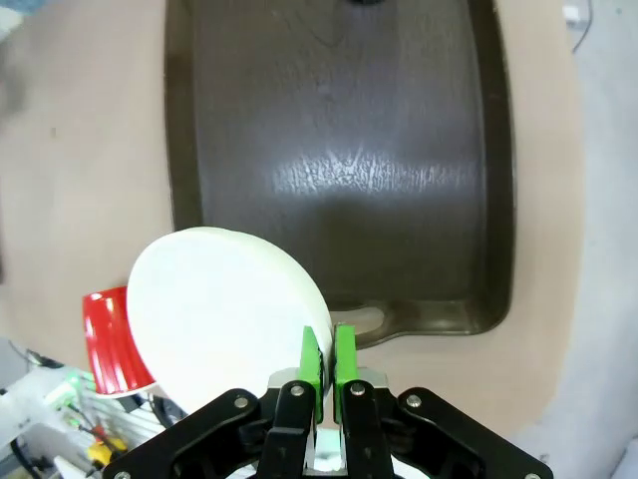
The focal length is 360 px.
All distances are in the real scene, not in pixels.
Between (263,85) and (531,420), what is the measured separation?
40.4cm

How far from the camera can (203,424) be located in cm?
8.8

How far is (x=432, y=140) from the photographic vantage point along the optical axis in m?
0.261

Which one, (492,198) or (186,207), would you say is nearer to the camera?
(492,198)

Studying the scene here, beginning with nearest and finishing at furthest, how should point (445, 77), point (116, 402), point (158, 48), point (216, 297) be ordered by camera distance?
point (216, 297), point (445, 77), point (158, 48), point (116, 402)

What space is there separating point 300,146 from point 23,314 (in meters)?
0.595

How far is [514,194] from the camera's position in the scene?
231 mm

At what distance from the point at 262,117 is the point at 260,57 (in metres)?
0.055

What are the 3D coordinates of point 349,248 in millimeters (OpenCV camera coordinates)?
(21, 1, 298)

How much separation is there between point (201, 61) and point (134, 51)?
10.2 centimetres

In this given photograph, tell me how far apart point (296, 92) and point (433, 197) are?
13.9 centimetres

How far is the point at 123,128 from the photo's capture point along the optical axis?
1.105 feet

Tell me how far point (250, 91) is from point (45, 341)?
54.3 centimetres

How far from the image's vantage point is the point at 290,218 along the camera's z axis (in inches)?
12.00

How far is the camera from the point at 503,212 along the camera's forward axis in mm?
244

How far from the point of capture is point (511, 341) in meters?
0.280

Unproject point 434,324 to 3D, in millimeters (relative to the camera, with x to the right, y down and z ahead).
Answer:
(89, 62, 278)

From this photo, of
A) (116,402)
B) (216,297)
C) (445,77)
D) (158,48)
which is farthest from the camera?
(116,402)

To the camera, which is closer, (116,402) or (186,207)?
(186,207)

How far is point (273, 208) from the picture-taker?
1.008ft

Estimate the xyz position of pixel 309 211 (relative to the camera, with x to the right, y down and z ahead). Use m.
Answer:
(-0.012, -0.030, 0.299)

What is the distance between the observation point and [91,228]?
0.379 meters

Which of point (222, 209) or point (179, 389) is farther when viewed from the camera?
point (222, 209)
